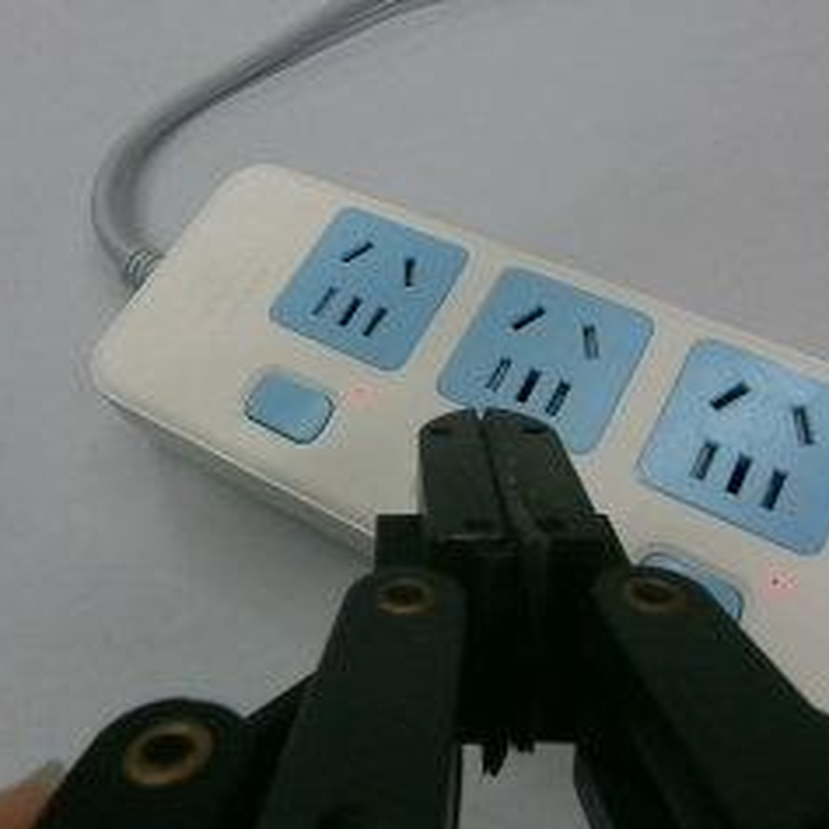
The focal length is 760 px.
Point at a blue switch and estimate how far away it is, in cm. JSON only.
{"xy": [288, 407], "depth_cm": 15.6}
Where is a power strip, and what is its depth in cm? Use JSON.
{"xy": [330, 320], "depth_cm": 16.3}
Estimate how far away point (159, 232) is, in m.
0.222
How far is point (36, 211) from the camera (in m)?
0.232
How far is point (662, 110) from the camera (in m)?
0.218
